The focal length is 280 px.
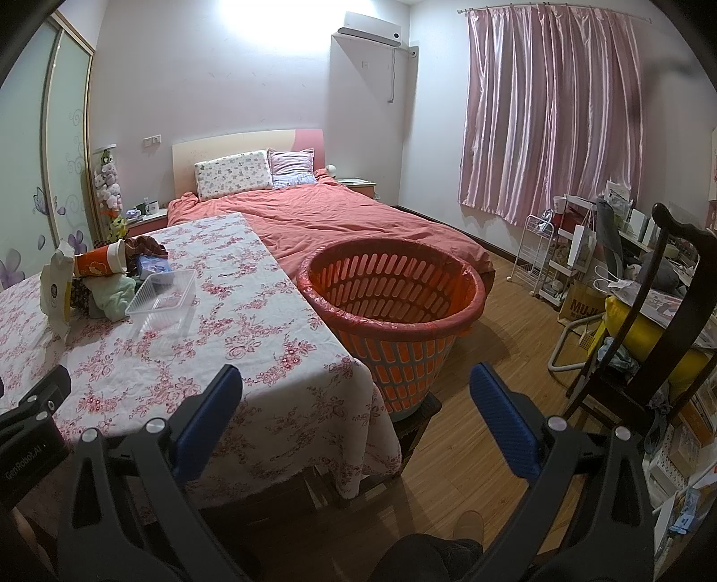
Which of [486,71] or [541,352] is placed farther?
[486,71]

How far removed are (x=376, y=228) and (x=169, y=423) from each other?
4.289 ft

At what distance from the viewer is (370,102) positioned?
2553mm

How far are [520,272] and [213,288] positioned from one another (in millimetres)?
2350

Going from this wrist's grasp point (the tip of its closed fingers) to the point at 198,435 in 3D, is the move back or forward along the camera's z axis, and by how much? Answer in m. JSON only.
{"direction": "back", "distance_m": 0.064}

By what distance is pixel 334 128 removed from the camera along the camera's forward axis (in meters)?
2.527

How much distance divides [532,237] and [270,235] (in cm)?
205.9

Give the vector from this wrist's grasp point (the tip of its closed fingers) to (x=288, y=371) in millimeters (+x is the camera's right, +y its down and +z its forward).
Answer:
(-53, 23, 70)

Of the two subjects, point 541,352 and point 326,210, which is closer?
point 541,352

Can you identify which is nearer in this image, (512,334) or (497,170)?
(512,334)

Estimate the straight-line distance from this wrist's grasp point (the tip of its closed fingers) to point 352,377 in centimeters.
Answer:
9.5

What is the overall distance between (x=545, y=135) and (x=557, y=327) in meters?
1.508

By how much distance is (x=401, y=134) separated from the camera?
9.686 ft

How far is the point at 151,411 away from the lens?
5.69 inches

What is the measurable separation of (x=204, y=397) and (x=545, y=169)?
96.82 inches

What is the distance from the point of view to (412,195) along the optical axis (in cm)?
318.4

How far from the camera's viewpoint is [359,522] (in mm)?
610

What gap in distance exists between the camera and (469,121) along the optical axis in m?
2.112

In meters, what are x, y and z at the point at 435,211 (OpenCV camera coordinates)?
(0.897, -0.918, 2.961)

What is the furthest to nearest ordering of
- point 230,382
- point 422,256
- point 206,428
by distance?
1. point 422,256
2. point 230,382
3. point 206,428

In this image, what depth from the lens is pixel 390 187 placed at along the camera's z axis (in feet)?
10.664

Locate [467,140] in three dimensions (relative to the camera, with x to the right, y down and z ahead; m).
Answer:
(1.066, -1.468, 2.212)

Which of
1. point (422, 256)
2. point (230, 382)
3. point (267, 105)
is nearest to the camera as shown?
point (230, 382)

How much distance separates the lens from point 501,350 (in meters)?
1.269

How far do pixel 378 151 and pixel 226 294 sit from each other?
3131 millimetres

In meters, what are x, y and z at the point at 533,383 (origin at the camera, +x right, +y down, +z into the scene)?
(0.832, 0.432, 1.059)

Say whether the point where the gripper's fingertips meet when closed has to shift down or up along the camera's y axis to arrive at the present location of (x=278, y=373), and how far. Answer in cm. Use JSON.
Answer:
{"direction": "down", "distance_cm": 2.4}
